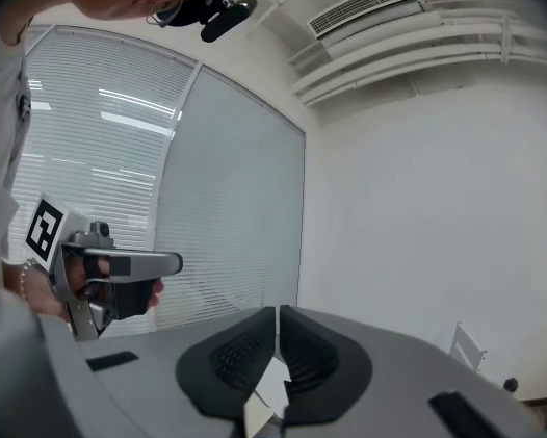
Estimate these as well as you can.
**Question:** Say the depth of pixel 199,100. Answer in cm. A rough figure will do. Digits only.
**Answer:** 77

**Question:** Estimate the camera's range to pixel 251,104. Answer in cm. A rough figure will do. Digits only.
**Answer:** 103

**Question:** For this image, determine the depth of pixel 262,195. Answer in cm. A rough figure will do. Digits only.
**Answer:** 108

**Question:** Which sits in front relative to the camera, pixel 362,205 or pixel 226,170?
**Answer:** pixel 226,170

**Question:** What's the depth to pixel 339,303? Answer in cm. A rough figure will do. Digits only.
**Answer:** 116

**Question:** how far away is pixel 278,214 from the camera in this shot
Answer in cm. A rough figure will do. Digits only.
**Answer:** 117

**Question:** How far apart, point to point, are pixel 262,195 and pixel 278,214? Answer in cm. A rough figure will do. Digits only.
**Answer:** 20

